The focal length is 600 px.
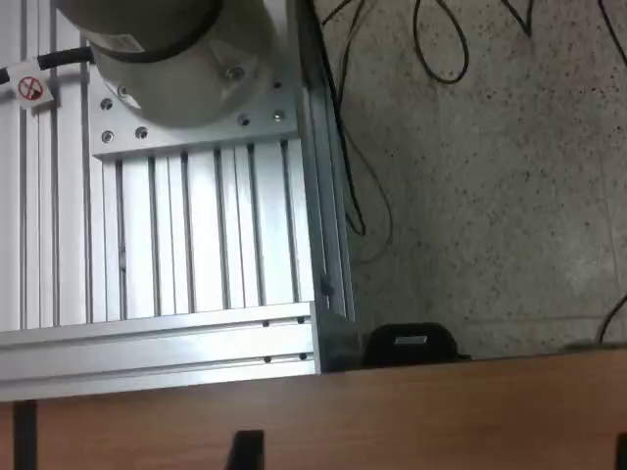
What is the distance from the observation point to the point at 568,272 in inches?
47.31

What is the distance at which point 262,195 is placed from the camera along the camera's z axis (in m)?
0.51

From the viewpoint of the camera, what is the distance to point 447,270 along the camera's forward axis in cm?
123.1

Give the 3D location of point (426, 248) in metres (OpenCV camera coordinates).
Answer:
(0.237, 0.023, 1.244)

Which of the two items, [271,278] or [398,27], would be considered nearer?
[271,278]

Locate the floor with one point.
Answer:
[490,146]

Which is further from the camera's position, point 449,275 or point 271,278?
point 449,275

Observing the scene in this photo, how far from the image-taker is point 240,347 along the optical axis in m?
0.48

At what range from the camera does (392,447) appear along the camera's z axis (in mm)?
525

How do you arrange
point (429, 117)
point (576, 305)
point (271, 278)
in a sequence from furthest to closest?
point (429, 117) > point (576, 305) > point (271, 278)

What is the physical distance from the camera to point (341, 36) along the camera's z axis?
134.5 cm

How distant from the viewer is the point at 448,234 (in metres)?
1.24

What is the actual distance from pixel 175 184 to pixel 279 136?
0.10 metres

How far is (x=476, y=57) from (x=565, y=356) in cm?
92.9

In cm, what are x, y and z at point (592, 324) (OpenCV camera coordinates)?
(54.6, 17.1, 118.1)

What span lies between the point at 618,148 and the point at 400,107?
0.45 meters

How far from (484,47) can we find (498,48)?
0.094ft

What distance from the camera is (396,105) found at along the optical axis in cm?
130.3
